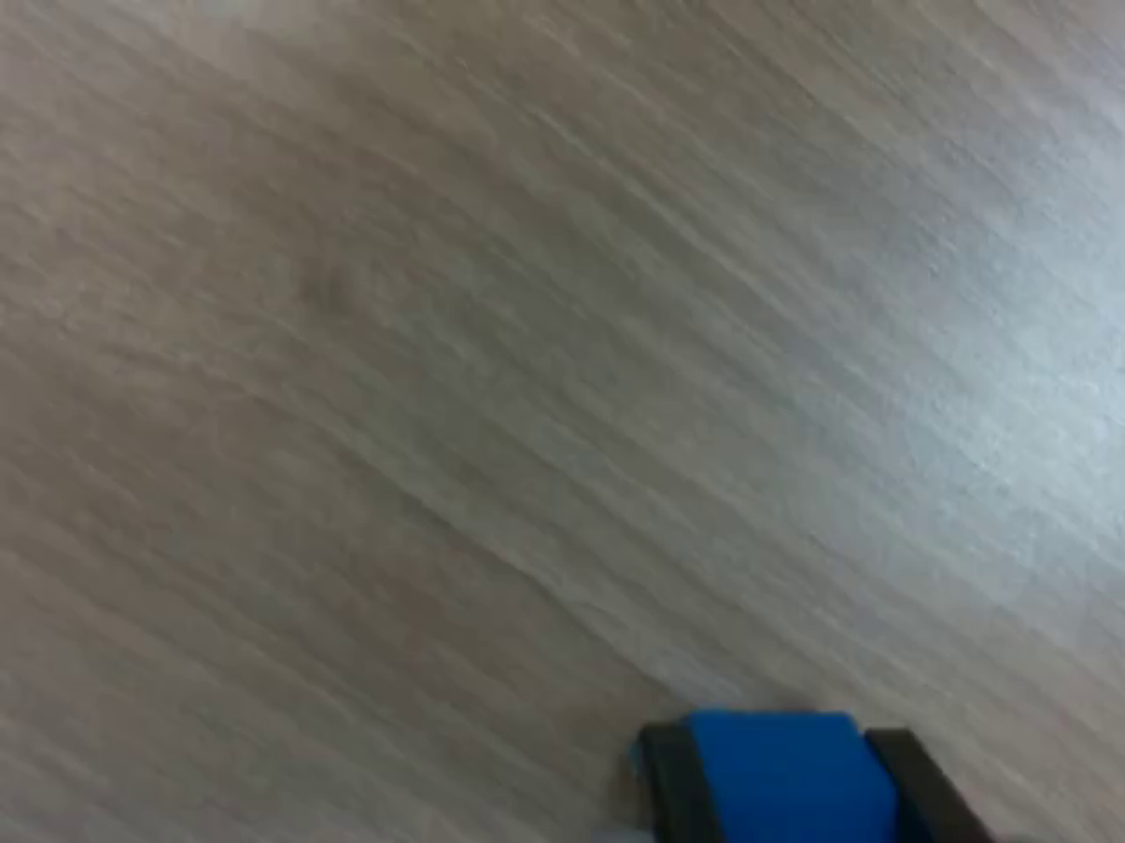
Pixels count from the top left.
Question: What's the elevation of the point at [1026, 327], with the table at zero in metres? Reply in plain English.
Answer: The point at [1026, 327] is 0.000 metres above the table.

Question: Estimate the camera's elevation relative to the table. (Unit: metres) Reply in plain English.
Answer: The lens's height over the table is 0.156 metres.

